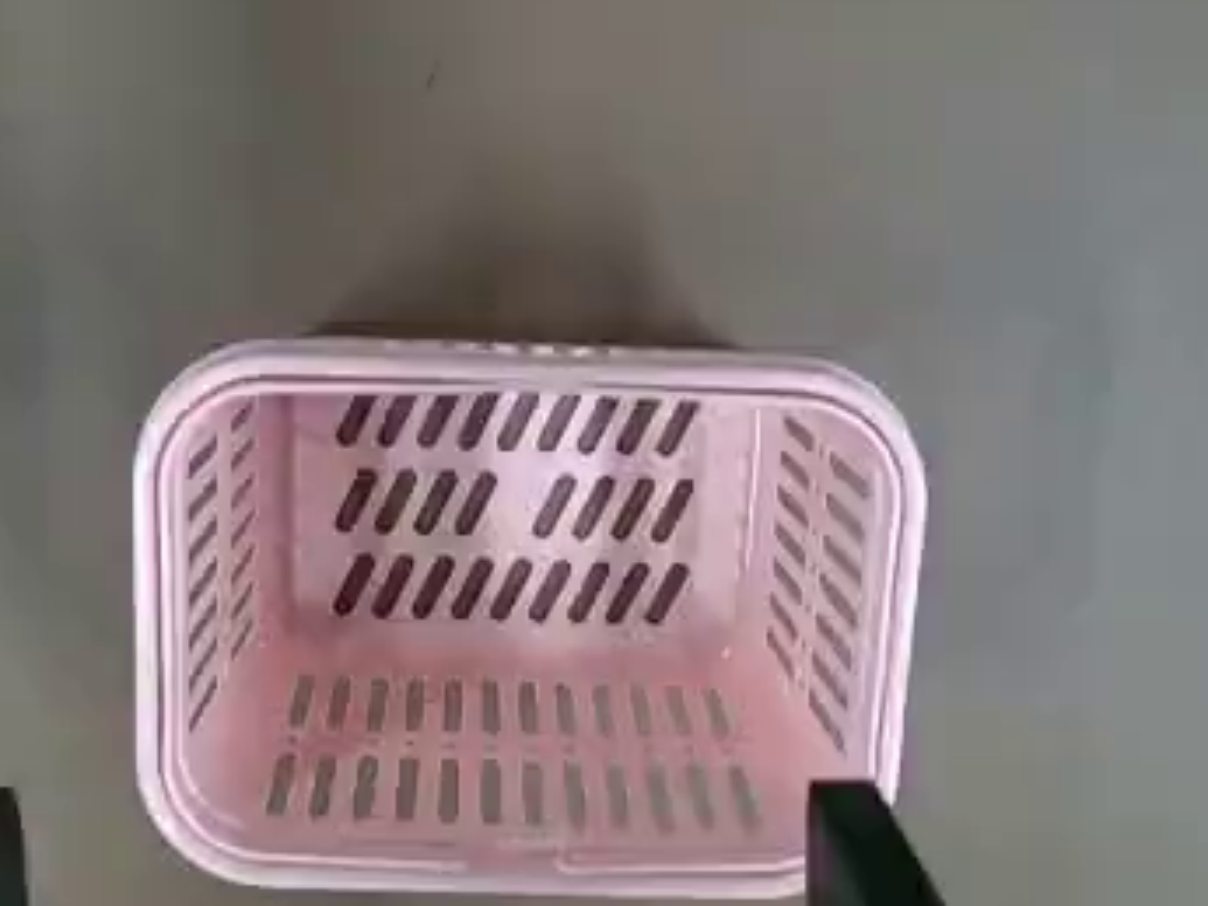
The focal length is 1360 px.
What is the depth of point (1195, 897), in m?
0.665
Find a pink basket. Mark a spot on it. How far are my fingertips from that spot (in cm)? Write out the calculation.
Where the fingertips would meet: pixel (427, 792), depth ≈ 15.6 cm
Pink basket: pixel (509, 617), depth ≈ 63.7 cm
Forward = object depth - fingertip depth = 63.7 - 15.6 = 48.1 cm
Right of the fingertips ≈ 1.2 cm
Down from the fingertips ≈ 8.6 cm
Total distance = √(forward² + right² + down²) = √(48.1² + 1.2² + 8.6²) = 48.9 cm
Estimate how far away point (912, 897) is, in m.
0.113
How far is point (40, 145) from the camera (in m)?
0.596
